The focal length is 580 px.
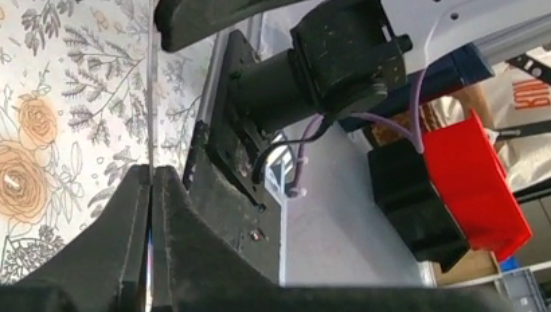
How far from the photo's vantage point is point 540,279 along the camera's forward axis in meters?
4.078

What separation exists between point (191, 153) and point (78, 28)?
0.411 feet

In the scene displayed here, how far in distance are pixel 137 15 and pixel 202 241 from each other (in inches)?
14.62

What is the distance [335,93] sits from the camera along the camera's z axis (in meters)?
0.473

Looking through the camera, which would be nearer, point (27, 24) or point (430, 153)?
point (27, 24)

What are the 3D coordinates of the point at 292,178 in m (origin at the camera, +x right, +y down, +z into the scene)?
(0.013, 0.021, 0.584)

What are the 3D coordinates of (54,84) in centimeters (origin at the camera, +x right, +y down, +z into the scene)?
(-12.6, -4.0, 31.1)

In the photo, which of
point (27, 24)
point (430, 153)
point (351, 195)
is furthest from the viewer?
point (430, 153)

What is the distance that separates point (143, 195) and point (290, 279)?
15.61 inches

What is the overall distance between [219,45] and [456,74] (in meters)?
0.342

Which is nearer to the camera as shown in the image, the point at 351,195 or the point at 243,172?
the point at 243,172

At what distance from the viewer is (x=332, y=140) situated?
0.778 m

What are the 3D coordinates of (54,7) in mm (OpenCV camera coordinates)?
(-137, -92, 337)

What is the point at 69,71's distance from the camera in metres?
0.328

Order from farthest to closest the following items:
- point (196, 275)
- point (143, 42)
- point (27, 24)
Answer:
point (143, 42), point (27, 24), point (196, 275)

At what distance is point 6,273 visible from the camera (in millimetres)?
237

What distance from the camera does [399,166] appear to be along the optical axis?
852 mm

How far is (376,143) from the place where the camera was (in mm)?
939

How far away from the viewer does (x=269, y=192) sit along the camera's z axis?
20.43 inches

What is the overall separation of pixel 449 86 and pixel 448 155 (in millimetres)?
119

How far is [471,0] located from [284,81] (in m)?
0.151

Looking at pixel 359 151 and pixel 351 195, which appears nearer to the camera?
pixel 351 195

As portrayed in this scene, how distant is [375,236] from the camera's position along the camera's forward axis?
0.774 m
